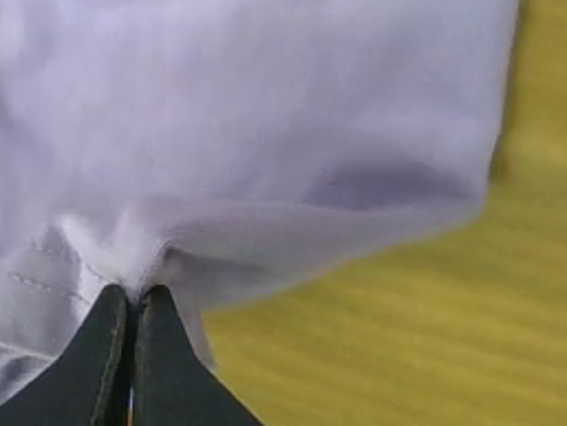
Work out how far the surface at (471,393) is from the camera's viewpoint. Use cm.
Approximately 21.5cm.
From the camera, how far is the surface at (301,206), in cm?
Approximately 18.7cm.
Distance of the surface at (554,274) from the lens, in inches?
Approximately 7.5in.
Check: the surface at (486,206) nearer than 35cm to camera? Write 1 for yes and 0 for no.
1
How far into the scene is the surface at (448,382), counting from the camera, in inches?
Approximately 8.5in.
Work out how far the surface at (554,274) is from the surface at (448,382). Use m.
Approximately 0.042m.
